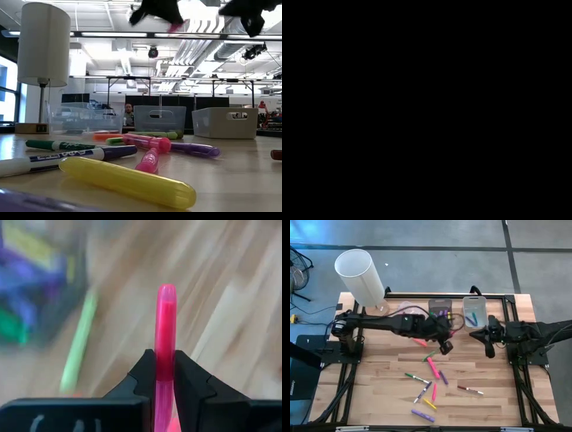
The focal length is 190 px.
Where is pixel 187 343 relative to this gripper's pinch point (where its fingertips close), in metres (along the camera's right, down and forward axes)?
(0.049, 0.004, 0.152)

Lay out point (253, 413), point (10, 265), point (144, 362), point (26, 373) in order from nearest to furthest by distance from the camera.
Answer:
point (253, 413), point (144, 362), point (26, 373), point (10, 265)

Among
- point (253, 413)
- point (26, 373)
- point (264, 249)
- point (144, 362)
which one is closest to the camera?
point (253, 413)

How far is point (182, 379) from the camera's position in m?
0.081

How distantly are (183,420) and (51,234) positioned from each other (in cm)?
29.8

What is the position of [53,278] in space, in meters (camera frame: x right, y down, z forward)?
(-0.117, -0.063, 0.260)

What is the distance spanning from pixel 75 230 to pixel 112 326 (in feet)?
0.507

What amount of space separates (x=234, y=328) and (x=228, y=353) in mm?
38

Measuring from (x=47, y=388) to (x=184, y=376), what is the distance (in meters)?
0.212

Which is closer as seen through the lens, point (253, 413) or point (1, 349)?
point (253, 413)

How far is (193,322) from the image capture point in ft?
0.878

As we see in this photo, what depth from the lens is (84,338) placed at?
24.2 cm

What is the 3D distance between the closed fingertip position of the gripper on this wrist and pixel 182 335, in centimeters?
15.9

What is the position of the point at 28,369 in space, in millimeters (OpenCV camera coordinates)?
(-138, 54, 237)

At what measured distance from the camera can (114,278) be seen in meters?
0.272

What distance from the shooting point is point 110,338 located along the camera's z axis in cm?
25.4

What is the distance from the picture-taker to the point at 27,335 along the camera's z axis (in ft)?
0.796

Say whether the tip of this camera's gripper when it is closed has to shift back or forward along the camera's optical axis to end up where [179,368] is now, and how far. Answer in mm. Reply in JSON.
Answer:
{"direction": "back", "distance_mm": 22}

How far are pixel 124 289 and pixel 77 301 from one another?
0.065 meters

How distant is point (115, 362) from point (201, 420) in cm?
19.3

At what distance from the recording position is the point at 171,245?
0.291m

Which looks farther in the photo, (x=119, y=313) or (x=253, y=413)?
(x=119, y=313)

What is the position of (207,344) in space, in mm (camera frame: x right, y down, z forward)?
(94, 26, 262)

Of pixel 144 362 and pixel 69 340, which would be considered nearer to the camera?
pixel 144 362

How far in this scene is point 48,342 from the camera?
0.245 metres

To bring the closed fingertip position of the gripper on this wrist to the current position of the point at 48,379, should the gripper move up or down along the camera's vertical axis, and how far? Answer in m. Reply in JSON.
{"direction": "down", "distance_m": 0.045}

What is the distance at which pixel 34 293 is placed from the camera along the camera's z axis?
25.3cm
